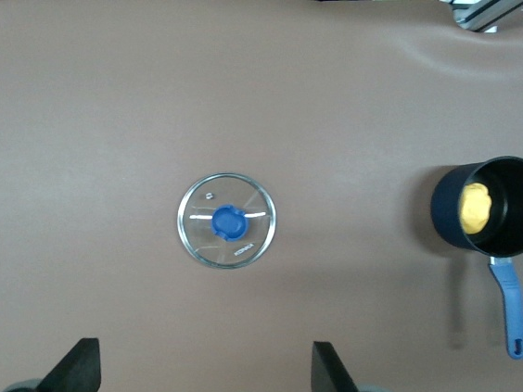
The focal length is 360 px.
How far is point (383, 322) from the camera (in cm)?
67.7
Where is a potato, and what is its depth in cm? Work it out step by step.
Position in the image: (476, 207)
Opposite edges: (475, 183), (475, 233)
Span in the image = 233 - 183 = 50 px
Actual span ≈ 9.4 cm
Distance from the camera = focal length * actual span / span in the image = 360 * 9.4 / 50 = 67.7 cm
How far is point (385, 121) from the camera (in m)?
0.66
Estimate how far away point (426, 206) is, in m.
0.67
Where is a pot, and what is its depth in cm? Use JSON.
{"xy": [451, 216], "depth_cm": 61.9}
